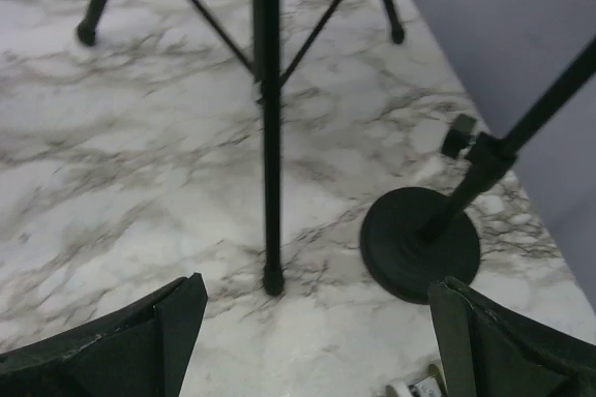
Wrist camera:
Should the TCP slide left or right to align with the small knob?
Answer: The answer is right.
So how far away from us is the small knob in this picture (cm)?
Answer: Depth: 24.7 cm.
